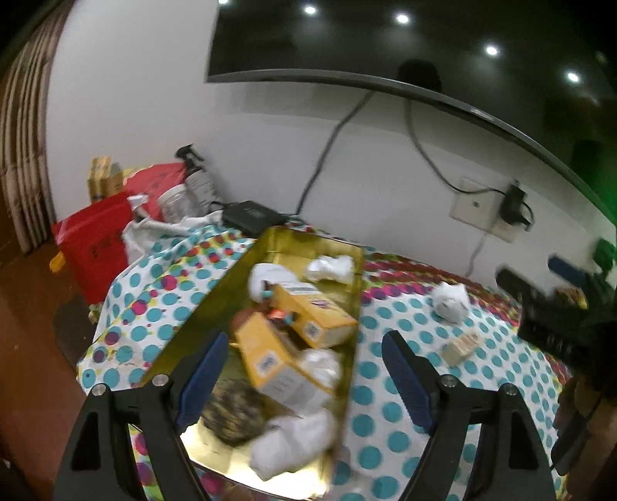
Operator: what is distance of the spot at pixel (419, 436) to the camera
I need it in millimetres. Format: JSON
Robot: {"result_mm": 170}
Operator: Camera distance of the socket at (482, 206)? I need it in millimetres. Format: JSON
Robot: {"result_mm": 355}
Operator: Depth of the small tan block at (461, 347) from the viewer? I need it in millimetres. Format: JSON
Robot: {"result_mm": 238}
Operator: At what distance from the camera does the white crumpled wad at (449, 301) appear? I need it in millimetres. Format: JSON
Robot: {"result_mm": 296}
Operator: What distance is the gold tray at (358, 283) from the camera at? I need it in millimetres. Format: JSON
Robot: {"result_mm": 303}
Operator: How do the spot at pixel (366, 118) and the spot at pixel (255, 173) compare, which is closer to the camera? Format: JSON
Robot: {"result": "spot at pixel (366, 118)"}
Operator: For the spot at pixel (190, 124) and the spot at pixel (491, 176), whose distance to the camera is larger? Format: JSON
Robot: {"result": "spot at pixel (190, 124)"}
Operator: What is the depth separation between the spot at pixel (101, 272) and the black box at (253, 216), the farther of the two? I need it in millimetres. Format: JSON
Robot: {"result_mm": 168}
